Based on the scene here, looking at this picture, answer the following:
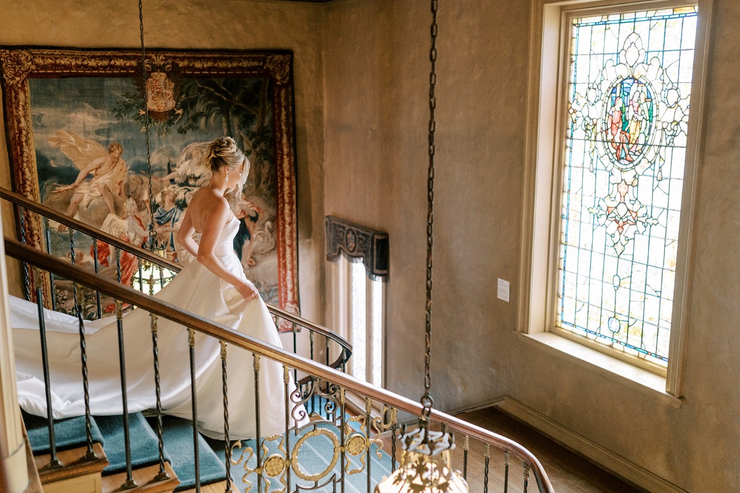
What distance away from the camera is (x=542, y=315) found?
5.82 meters

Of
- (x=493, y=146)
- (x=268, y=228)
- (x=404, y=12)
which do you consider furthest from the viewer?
(x=268, y=228)

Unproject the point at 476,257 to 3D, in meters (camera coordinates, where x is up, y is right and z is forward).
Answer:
(-0.10, 0.95, 6.37)

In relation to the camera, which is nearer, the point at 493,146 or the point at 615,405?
the point at 615,405

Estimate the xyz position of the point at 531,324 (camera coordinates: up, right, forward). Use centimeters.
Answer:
(-63, 131, 579)

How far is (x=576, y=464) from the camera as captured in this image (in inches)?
204

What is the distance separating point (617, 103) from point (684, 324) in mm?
1625

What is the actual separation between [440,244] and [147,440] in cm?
382

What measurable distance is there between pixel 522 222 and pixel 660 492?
2.19m

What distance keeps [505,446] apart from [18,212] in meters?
5.54

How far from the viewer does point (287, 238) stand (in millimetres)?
8891

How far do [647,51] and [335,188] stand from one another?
15.5 ft

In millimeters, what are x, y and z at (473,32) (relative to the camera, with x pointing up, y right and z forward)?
(1837, 893, 6133)

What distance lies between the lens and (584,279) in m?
5.52

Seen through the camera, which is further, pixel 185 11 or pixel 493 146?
pixel 185 11

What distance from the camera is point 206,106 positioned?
8156mm

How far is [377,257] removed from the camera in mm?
7828

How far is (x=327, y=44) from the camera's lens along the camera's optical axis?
8.68 meters

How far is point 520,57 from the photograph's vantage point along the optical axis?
18.4ft

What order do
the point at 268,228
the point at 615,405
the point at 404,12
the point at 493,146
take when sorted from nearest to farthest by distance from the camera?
the point at 615,405 → the point at 493,146 → the point at 404,12 → the point at 268,228

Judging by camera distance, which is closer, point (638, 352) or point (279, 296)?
point (638, 352)

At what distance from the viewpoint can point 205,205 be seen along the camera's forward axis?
4.66 metres

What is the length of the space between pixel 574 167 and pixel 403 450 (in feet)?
12.9
